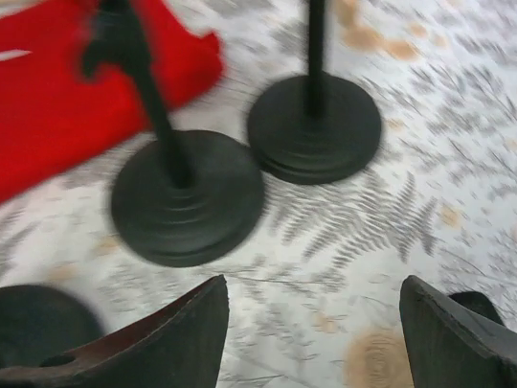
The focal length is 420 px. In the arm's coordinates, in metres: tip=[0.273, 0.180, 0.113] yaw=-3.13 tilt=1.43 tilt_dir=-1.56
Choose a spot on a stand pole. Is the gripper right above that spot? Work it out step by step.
Stand pole: pixel (315, 80)
Spot straight below the gripper: (313, 364)
Gap right in the picture ≈ 0.001 m
Gap up in the picture ≈ 0.181 m
Picture right, in the arm's axes = (cos(yaw), sin(yaw)) = (cos(-3.13), sin(-3.13)) = (-1.000, -0.012)
Picture up, in the arm's axes = (-sin(yaw), cos(yaw)) = (0.012, -1.000)
Move = gap right * picture right + gap up * picture up = 0.001 * (-1.000, -0.012) + 0.181 * (0.012, -1.000) = (0.001, -0.181) m
New position = tip + move = (0.273, 0.180) + (0.001, -0.181) = (0.274, -0.001) m
Length of the move = sqrt(0.001^2 + (-0.181)^2) = 0.181 m
Lined up (within 0.02 m)? 0.181 >= 0.02, so no
